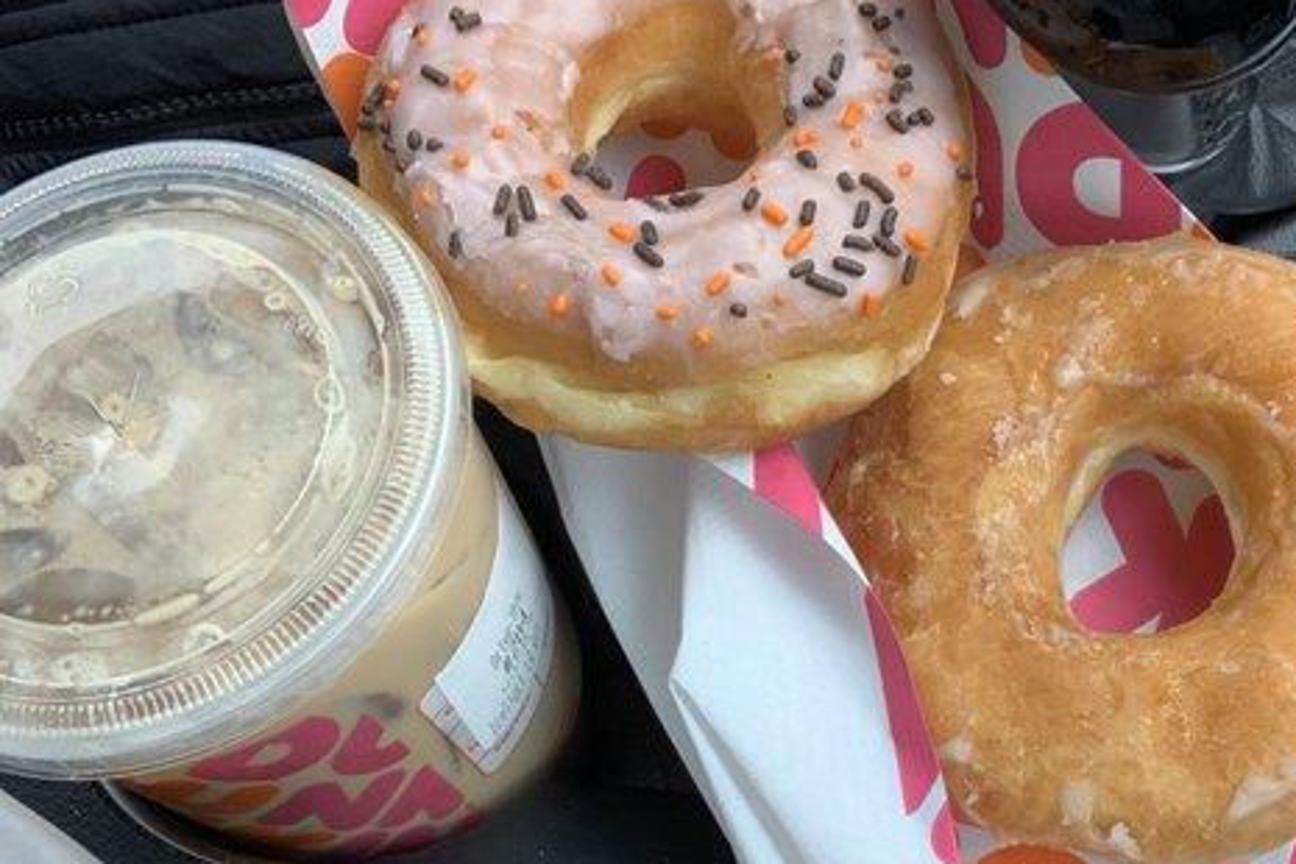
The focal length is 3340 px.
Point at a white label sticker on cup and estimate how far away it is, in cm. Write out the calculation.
Pixel: (500, 653)
Endpoints: (475, 762), (519, 511)
Size in pixels = sqrt((519 - 475)^2 + (762 - 511)^2) = 255 px
Real size: about 3.9 cm
Distance = focal length * real size / size in pixels = 3340 * 3.9 / 255 = 51.1 cm
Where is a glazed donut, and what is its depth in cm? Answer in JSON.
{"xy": [681, 260], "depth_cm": 50.7}
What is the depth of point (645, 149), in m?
0.566
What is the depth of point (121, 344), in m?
0.477
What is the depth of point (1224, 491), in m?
0.540
